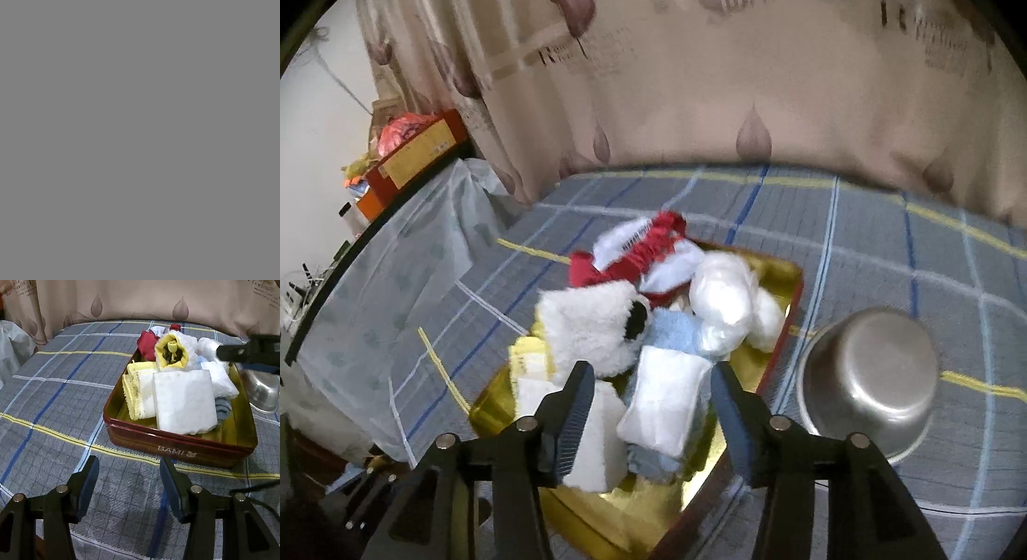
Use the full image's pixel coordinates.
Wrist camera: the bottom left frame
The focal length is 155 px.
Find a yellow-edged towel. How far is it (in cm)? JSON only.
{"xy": [136, 392], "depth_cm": 18.3}
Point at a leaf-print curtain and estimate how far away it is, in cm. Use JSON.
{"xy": [144, 294], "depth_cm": 37.8}
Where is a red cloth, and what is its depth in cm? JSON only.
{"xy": [146, 344], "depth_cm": 22.5}
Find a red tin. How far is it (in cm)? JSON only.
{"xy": [182, 445], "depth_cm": 14.5}
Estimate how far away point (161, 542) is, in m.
0.112
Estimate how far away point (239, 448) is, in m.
0.123
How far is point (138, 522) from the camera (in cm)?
12.8
